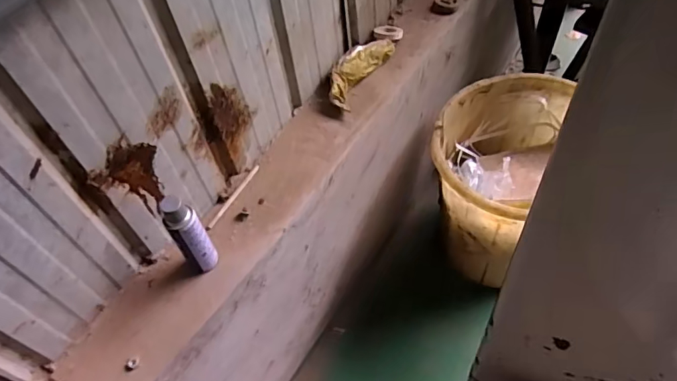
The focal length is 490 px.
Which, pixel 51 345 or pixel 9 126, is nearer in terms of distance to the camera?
pixel 9 126

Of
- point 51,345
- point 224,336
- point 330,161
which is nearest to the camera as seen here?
point 51,345

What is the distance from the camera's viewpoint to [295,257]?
104.2cm

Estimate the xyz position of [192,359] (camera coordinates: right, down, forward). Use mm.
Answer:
(-251, 292, 852)

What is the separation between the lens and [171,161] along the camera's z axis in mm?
826

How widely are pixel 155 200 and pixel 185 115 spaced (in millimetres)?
154

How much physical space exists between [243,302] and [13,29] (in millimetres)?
571

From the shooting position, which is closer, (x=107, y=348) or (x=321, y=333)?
(x=107, y=348)

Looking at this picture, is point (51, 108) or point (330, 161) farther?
point (330, 161)

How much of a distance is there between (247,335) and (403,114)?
626 millimetres

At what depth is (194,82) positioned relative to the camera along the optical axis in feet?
2.608

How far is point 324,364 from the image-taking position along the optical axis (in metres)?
1.458

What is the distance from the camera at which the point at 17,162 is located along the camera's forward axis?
606 mm

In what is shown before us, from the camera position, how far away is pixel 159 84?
2.398 feet

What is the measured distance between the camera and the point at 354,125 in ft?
3.508

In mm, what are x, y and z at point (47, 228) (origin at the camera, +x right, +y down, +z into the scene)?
(-404, 52, 686)

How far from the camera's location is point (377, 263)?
1.525 metres

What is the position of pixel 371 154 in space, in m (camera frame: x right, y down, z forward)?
(0.077, -0.083, 1.146)

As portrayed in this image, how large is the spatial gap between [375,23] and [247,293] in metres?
0.710

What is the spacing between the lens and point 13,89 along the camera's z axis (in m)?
0.580

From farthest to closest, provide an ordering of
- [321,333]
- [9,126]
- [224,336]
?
[321,333]
[224,336]
[9,126]

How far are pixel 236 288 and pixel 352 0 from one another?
2.148ft

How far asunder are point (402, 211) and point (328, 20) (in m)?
0.660
